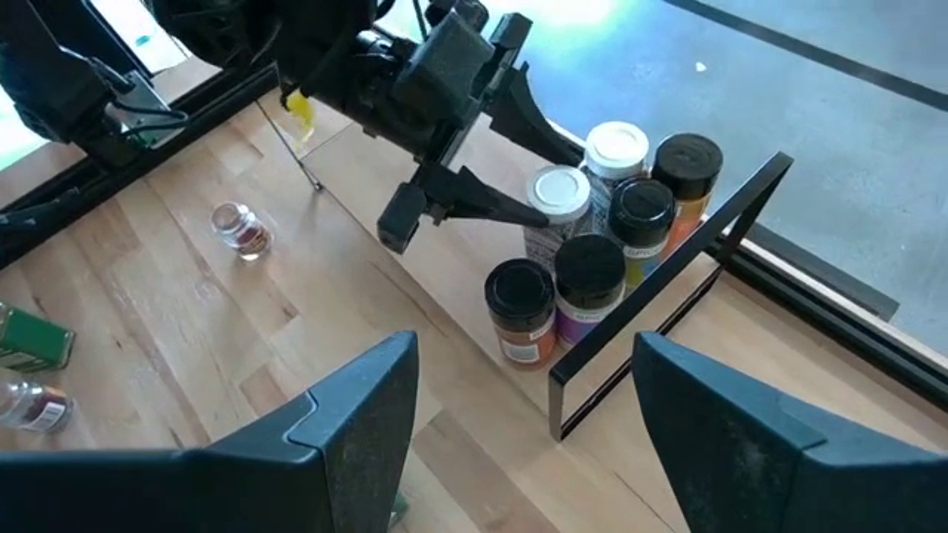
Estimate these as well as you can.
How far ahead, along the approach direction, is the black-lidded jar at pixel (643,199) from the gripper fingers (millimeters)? 225 mm
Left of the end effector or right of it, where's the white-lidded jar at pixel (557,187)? Right
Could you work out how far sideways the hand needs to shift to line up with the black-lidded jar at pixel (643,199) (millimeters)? Right 97 mm
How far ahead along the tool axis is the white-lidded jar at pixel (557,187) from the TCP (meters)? 0.24 m
